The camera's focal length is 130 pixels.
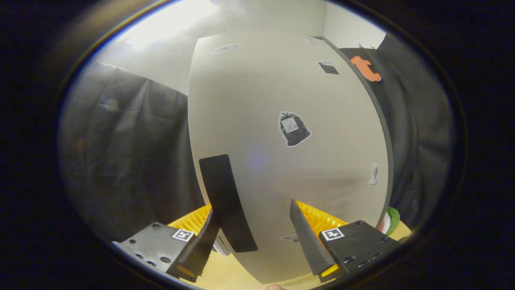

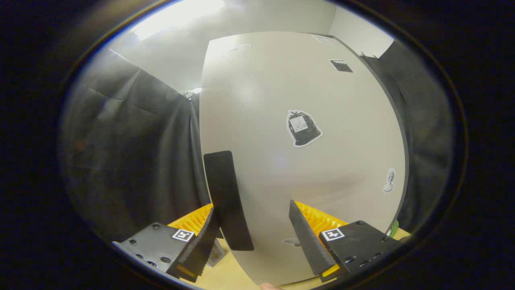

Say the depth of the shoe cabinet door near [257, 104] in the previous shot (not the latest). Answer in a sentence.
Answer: The picture puts the shoe cabinet door near [257, 104] in the previous shot (not the latest) at a depth of 16 cm.
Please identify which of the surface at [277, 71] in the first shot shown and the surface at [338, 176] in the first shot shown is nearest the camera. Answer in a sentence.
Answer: For the surface at [277, 71] in the first shot shown versus the surface at [338, 176] in the first shot shown, closer to the camera is the surface at [338, 176] in the first shot shown.
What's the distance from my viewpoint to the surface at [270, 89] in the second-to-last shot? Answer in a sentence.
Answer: The distance from the camera to the surface at [270, 89] in the second-to-last shot is 16 cm.
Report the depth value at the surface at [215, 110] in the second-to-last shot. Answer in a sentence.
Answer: The depth of the surface at [215, 110] in the second-to-last shot is 16 cm.
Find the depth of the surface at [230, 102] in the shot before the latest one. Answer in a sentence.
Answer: The estimated depth of the surface at [230, 102] in the shot before the latest one from the camera is 16 cm.
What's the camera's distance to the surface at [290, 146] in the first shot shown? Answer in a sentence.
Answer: The surface at [290, 146] in the first shot shown lies at roughly 15 cm from the camera.
